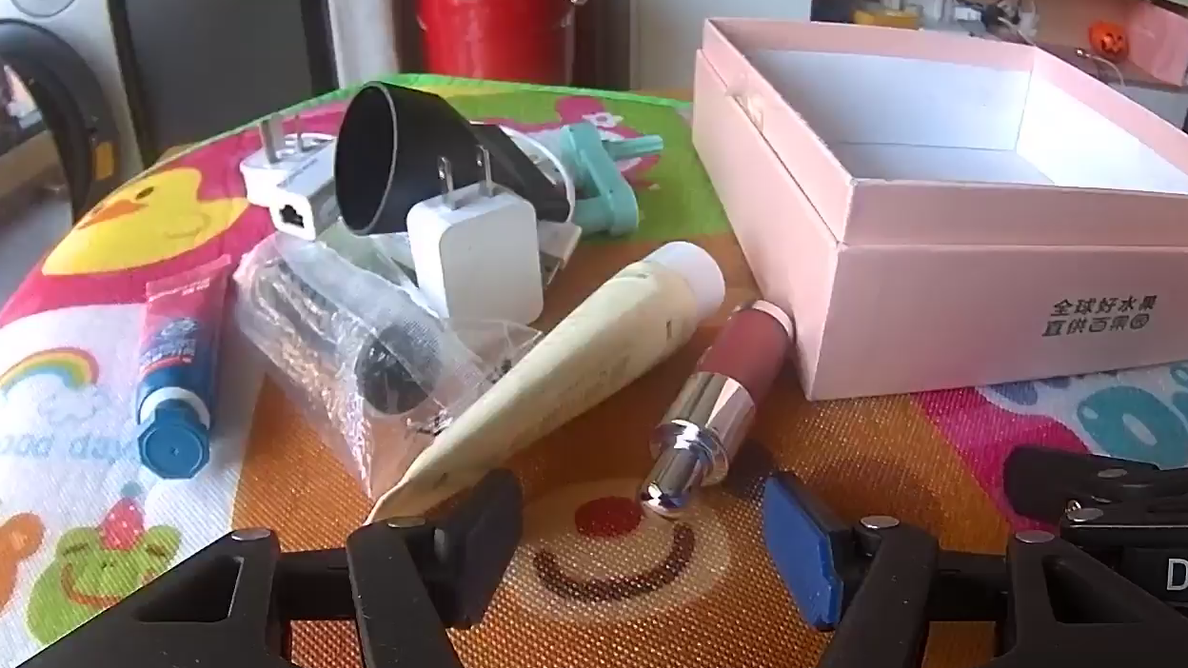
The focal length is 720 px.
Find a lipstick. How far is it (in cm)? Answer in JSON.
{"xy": [702, 429], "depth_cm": 16.7}
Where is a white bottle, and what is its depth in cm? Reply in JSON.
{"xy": [648, 308], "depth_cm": 19.4}
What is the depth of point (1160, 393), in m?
0.204
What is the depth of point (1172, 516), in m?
0.109
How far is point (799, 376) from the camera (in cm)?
20.7
